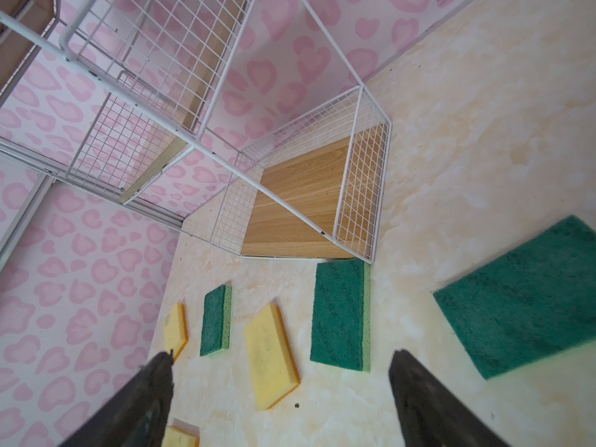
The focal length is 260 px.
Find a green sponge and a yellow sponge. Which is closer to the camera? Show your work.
Green sponge: pixel (341, 327), depth ≈ 29.4 cm
Yellow sponge: pixel (275, 379), depth ≈ 33.5 cm
Compare the depths: 29.4 < 33.5
Answer: green sponge
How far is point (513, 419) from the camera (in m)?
0.188
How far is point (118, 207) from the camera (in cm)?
86.4
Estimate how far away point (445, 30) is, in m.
0.364
